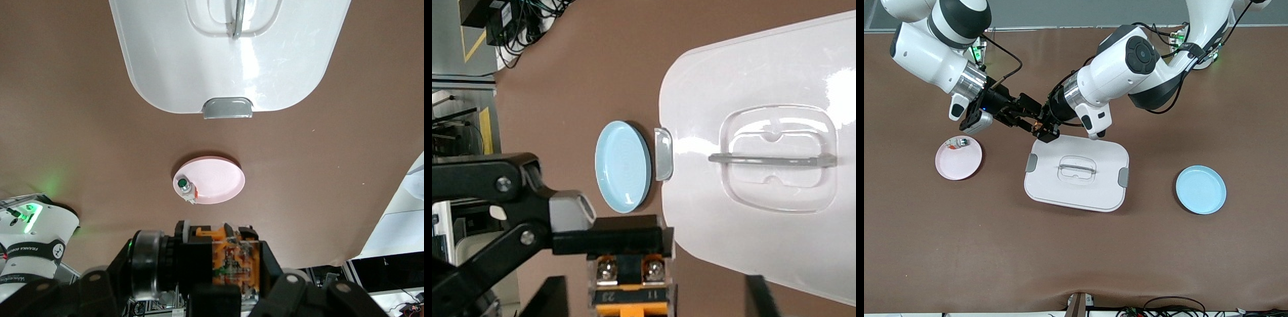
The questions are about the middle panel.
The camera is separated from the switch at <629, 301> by 12.9 centimeters.
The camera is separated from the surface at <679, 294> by 69.3 centimeters.
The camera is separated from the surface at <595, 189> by 89.5 centimeters.
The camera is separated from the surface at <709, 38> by 60.1 centimeters.
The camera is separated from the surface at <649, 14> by 71.0 centimeters.
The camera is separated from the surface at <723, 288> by 61.0 centimeters.
